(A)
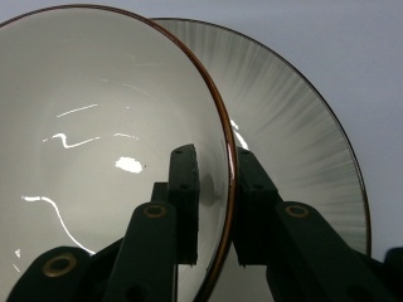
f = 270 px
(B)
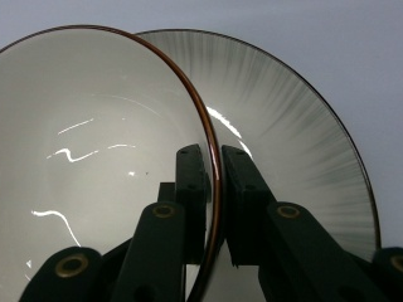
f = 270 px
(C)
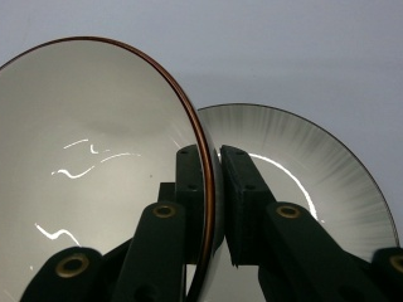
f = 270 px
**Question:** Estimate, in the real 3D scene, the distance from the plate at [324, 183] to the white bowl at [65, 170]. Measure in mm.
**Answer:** 168

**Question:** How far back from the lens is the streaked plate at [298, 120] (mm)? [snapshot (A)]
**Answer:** 124

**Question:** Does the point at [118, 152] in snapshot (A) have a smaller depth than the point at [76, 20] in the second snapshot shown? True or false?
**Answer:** True.

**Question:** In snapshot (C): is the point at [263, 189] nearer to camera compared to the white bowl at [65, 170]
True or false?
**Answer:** True.

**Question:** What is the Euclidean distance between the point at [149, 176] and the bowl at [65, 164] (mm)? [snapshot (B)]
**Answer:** 53

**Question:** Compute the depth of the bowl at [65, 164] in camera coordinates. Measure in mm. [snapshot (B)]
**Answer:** 157

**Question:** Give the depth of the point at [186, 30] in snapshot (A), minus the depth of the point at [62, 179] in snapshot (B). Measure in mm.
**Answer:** -28

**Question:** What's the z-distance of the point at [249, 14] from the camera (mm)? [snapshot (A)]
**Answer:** 158

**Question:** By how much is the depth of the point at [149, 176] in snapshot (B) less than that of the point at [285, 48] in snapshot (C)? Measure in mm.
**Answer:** 104

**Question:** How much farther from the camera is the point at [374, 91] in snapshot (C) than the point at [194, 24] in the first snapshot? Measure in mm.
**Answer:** 90

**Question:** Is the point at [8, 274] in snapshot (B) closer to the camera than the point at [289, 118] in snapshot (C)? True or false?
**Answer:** True.

